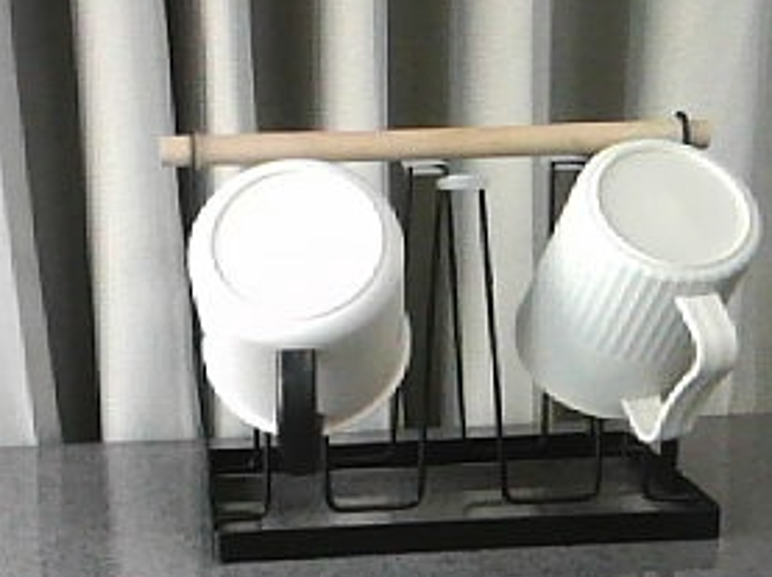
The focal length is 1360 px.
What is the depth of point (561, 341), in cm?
57.5
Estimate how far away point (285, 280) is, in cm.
52.3
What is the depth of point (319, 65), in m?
0.729
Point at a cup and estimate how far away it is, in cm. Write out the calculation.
Location: (622, 327)
Edges: (592, 415), (705, 157)
Apparent size = sqrt((705 - 592)^2 + (415 - 157)^2) = 282 px
True size ≈ 11.6 cm
Depth = focal length * true size / apparent size = 1360 * 11.6 / 282 = 55.9 cm
